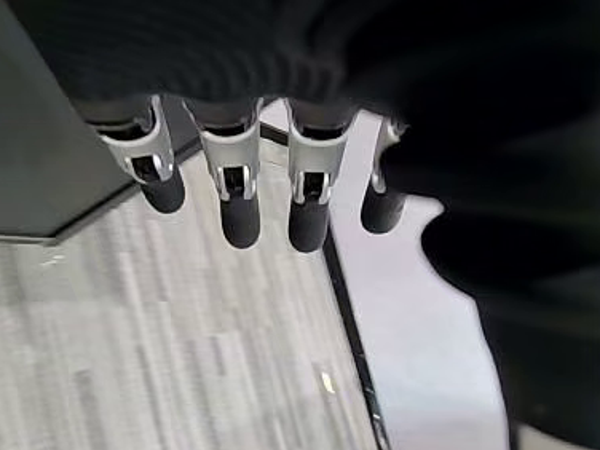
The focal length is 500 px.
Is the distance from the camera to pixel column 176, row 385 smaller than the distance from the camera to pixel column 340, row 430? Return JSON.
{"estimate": true}
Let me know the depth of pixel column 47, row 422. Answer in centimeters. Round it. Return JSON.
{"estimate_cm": 65}
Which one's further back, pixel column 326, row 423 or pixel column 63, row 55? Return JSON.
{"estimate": "pixel column 326, row 423"}
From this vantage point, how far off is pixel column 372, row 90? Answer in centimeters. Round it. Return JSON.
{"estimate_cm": 7}
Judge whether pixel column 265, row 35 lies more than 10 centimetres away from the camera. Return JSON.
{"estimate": false}
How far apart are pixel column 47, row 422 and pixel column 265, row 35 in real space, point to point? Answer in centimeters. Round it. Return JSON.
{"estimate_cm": 73}
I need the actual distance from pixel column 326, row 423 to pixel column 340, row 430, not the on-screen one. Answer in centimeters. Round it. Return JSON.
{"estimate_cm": 7}
